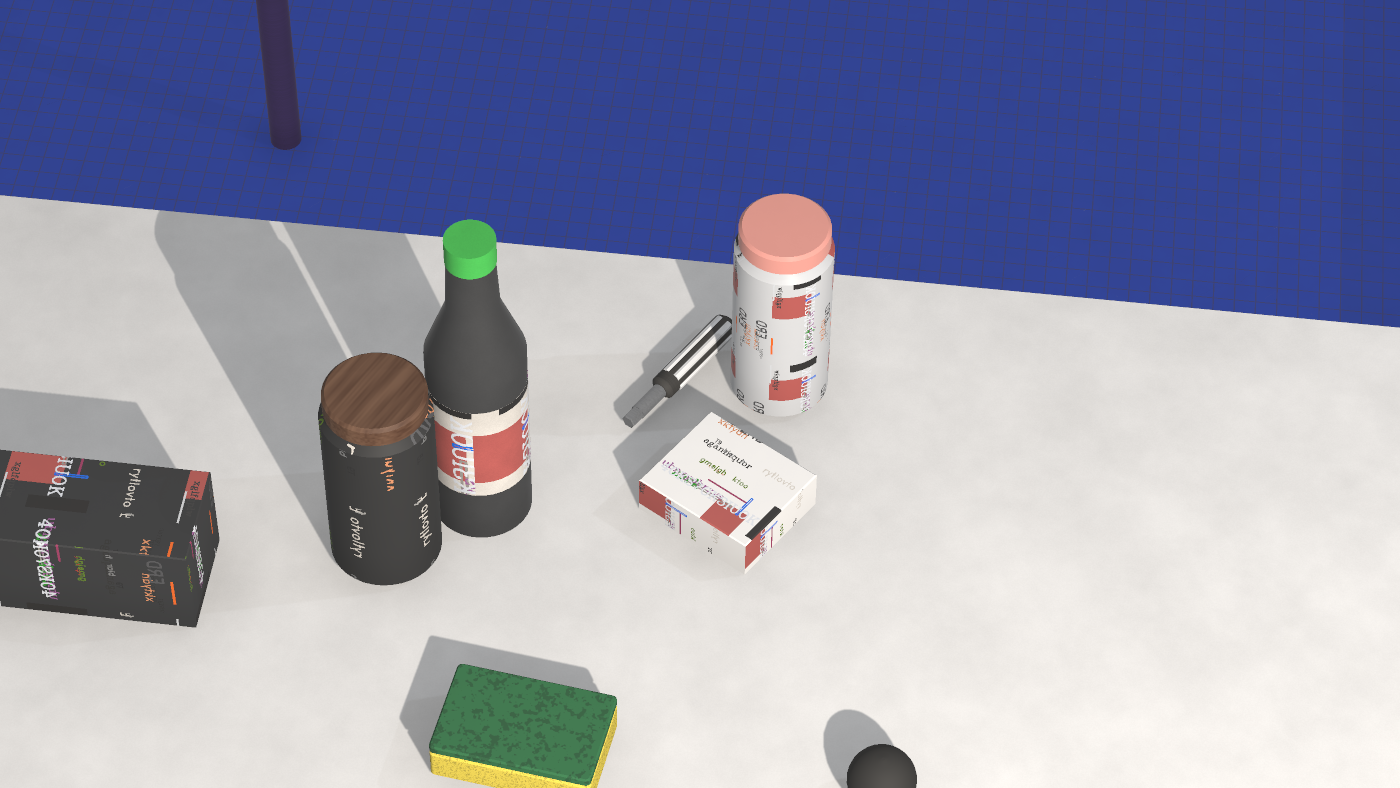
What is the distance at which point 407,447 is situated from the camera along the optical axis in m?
2.188

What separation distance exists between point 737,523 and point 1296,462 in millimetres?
352

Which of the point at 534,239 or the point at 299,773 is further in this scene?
the point at 534,239

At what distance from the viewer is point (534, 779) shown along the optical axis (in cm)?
217.0

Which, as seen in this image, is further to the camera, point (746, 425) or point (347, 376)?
point (746, 425)

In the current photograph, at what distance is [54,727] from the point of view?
221.2 cm

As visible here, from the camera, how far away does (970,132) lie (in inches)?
137.35

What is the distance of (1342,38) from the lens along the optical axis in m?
3.574

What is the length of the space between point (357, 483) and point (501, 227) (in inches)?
47.96

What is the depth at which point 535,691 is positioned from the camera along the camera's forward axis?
7.211 feet

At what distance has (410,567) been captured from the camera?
2.268 meters

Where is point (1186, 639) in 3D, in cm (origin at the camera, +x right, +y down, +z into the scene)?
(28.7, 14.5, 226.2)

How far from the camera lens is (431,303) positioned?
95.60 inches

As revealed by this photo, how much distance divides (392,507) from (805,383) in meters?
0.282

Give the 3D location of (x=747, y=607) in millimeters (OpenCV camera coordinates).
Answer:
(28, 126, 2274)

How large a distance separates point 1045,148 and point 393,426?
141.1 centimetres

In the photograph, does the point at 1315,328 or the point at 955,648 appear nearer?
the point at 955,648
